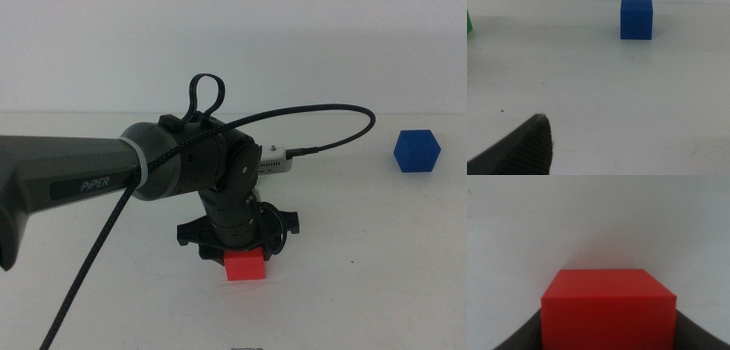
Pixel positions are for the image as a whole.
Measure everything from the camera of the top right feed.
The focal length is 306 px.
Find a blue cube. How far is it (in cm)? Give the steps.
Location: (637, 17)
Endpoints: (620, 19), (652, 19)
Apparent size = 652 - 620 = 32 px
Actual size ≈ 4.9 cm
Depth = focal length * actual size / apparent size = 306 * 4.9 / 32 = 46.9 cm
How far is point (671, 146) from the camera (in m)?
0.306
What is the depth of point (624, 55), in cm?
45.6
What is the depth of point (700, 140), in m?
0.314
